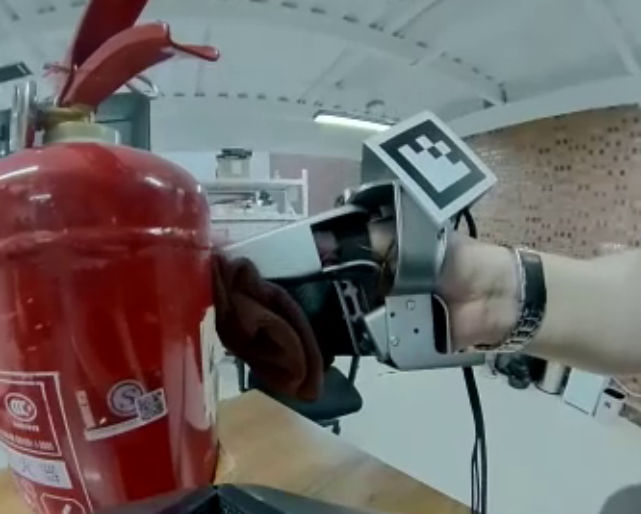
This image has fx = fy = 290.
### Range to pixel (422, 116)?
199 mm

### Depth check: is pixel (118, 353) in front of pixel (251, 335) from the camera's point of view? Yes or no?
yes

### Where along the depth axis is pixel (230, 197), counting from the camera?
3668 mm

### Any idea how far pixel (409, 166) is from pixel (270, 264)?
98 mm

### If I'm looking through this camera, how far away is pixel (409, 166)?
178 mm

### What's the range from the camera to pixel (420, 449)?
1527 mm

